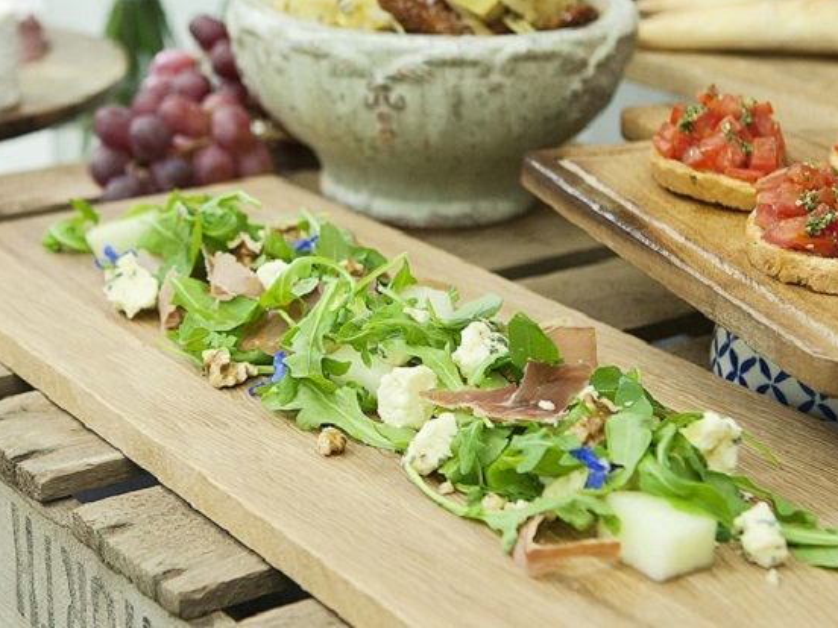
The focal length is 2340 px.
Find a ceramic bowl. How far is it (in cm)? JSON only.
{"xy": [430, 103], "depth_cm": 129.1}
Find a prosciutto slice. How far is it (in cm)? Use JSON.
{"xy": [535, 384], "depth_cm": 103.1}
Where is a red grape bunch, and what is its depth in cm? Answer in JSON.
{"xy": [181, 123], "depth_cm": 140.9}
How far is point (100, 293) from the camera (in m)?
1.206
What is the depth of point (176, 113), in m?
1.405
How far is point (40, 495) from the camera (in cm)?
107.0
